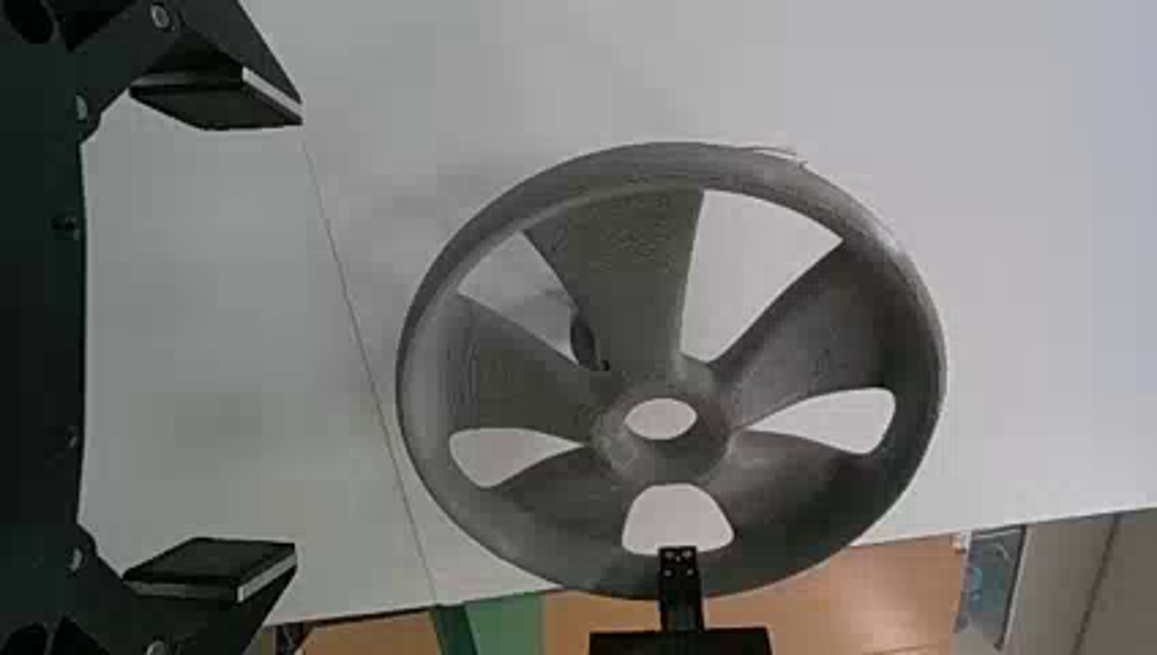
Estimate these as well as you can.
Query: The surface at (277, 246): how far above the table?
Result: 0.0 centimeters
